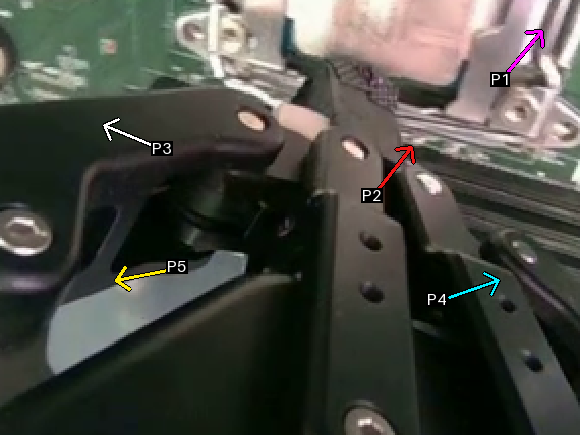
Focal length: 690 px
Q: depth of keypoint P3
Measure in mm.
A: 92 millimeters.
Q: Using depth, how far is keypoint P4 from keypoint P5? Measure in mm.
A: 55 millimeters.
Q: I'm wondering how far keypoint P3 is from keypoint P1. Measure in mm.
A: 95 millimeters.
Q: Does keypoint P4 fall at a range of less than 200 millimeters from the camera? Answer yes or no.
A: Yes.
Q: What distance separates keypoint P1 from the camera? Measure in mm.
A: 139 millimeters.
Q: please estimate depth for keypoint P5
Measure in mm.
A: 102 millimeters.
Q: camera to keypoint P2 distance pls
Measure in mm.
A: 172 millimeters.
